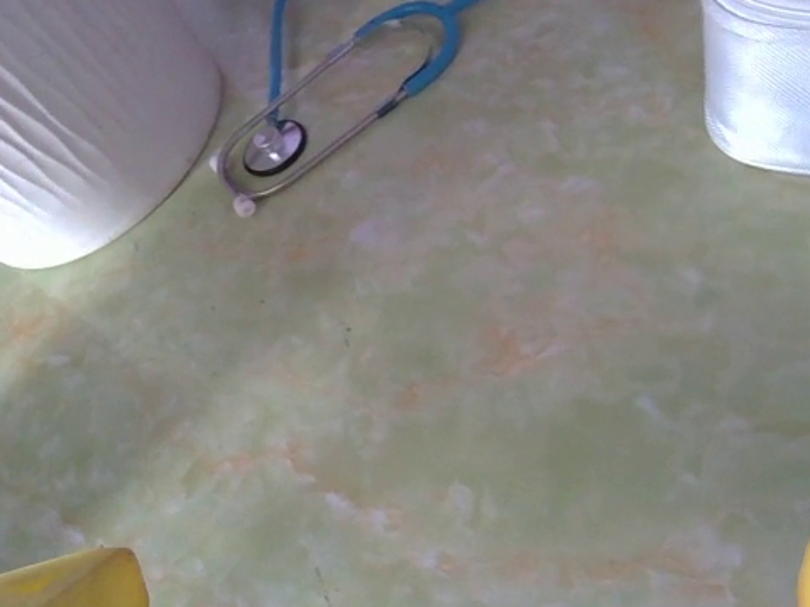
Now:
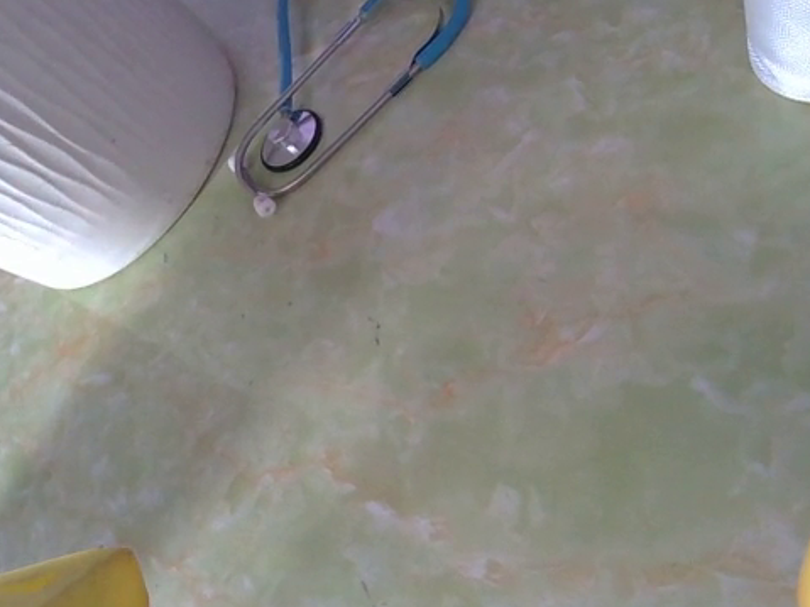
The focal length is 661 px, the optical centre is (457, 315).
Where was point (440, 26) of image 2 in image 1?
[429, 59]
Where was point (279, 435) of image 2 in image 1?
[242, 425]
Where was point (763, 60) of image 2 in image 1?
[717, 124]
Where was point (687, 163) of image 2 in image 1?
[645, 207]
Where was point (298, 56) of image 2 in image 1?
[287, 70]
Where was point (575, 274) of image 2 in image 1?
[539, 297]
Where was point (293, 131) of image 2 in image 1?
[278, 139]
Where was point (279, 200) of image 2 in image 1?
[259, 202]
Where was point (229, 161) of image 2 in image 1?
[211, 161]
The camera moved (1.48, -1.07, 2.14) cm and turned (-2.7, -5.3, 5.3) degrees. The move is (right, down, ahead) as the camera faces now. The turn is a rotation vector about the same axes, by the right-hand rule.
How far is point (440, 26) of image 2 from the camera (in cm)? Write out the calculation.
Same point in image 1: (429, 59)
Lens distortion: small
Corrected for the turn = (429, 59) rotated by (2.7, 5.3, -5.3) degrees = (465, 24)
Disparity in x = 465 - 440 = 25 px
Pixels from centre = 465 - 457 = 8 px
Depth = (focal length * move right - pixels from centre * move ahead) / disparity = (661 * 1.48 - 8 * 2.14) / 25 = (978.28 - 17.12) / 25 = 961.16 / 25 = 38.4 cm
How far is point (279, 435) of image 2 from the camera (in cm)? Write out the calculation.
Same point in image 1: (242, 425)
Lens distortion: small
Corrected for the turn = (242, 425) rotated by (2.7, 5.3, -5.3) degrees = (318, 407)
Disparity in x = 318 - 279 = 39 px
Pixels from centre = 318 - 457 = -139 px
Depth = (focal length * move right - pixels from centre * move ahead) / disparity = (661 * 1.48 - (-139) * 2.14) / 39 = (978.28 - (-297.46)) / 39 = 1275.74 / 39 = 32.7 cm
